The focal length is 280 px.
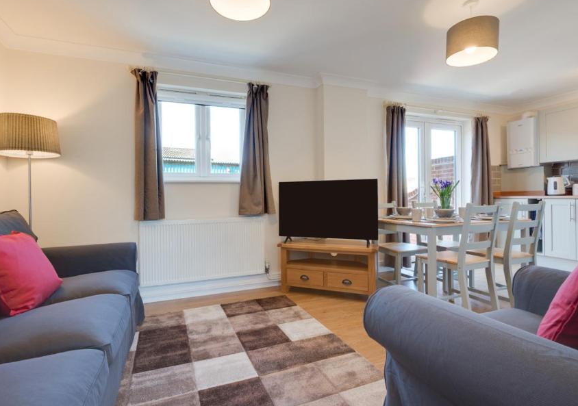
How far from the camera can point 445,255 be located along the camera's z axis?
111 inches

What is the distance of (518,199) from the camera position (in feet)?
15.2

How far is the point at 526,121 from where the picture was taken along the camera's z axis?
185 inches

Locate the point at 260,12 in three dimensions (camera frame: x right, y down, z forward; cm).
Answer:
(-16, -105, 151)

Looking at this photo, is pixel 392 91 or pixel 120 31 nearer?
pixel 120 31

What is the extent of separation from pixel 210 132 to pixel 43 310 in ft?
7.61

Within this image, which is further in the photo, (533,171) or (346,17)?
(533,171)

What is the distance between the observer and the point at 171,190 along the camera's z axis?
9.76 ft

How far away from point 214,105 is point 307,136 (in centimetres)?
120

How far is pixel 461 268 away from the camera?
251 cm

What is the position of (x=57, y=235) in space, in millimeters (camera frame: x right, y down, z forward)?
(-2194, 308, 2554)

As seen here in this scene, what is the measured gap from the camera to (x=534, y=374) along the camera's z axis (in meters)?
0.59

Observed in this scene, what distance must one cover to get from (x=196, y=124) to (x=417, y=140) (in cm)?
333

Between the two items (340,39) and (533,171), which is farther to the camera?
(533,171)

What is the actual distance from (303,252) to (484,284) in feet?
7.06

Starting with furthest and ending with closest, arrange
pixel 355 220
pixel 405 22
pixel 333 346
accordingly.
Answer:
pixel 355 220
pixel 405 22
pixel 333 346

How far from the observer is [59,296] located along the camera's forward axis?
1502 millimetres

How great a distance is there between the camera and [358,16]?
2292 millimetres

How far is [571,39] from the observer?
276 centimetres

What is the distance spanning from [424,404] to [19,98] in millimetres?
3597

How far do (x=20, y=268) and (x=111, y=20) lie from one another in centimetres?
205

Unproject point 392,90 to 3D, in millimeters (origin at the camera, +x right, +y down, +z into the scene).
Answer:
(1454, -1600, 4045)

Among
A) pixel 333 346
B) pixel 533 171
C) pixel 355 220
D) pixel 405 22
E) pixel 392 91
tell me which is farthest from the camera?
pixel 533 171
